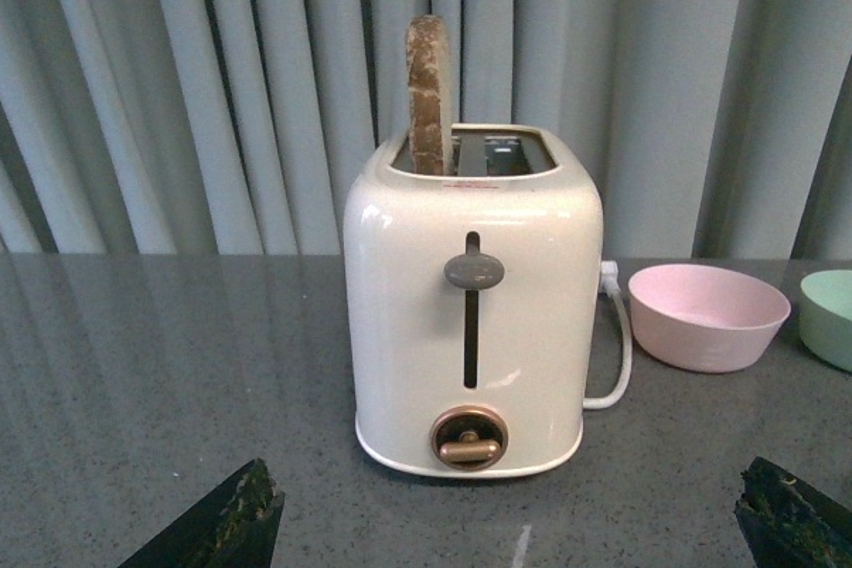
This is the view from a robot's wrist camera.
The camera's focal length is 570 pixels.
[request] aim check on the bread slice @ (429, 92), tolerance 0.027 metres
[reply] No.
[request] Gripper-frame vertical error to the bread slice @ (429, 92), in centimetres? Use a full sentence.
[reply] The gripper's vertical error to the bread slice @ (429, 92), expressed in its own frame, is 3.7 centimetres up.
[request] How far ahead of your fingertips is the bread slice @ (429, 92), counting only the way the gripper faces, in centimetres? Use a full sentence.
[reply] For the fingertips to be even with the bread slice @ (429, 92), the arm must advance 25.6 centimetres.
